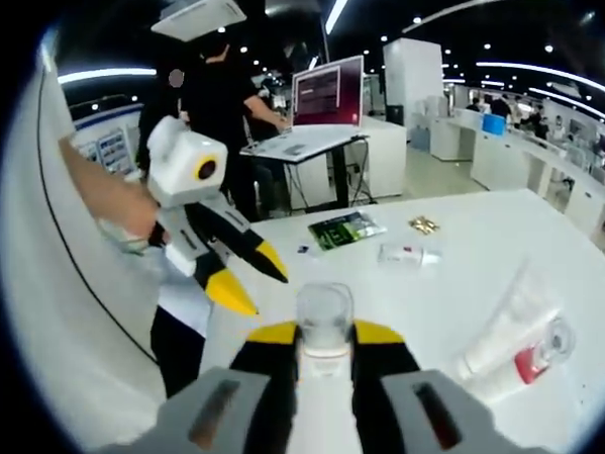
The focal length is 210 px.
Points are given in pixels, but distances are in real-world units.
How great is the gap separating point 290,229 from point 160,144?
0.41 m

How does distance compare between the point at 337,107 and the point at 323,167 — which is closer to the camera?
the point at 337,107

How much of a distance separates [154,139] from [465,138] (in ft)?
13.70

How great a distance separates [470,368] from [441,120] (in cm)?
386.7

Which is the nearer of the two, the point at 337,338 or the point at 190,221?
the point at 337,338

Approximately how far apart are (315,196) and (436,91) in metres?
3.96

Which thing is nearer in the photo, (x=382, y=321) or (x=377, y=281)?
(x=382, y=321)

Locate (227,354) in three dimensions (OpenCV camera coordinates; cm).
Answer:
(-12.0, 19.4, 26.9)

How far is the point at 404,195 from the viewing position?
2099 millimetres

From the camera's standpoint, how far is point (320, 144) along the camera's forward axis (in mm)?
516

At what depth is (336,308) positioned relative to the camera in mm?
99

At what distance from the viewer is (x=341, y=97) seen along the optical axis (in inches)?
21.83

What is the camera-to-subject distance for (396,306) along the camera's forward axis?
0.29 m

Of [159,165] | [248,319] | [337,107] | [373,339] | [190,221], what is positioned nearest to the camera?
[373,339]

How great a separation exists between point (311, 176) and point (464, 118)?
267.6 cm

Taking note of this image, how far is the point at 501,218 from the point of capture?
407 mm

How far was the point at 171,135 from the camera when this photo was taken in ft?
0.51

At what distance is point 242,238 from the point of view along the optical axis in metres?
0.22

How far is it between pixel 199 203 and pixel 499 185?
116.04 inches

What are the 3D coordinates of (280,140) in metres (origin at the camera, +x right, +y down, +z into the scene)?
(-0.079, -0.291, 0.669)

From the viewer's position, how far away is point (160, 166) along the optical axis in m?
0.16

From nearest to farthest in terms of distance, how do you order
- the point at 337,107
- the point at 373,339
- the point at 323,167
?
1. the point at 373,339
2. the point at 337,107
3. the point at 323,167

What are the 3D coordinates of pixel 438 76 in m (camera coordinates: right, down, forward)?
(2.822, -3.301, 2.973)
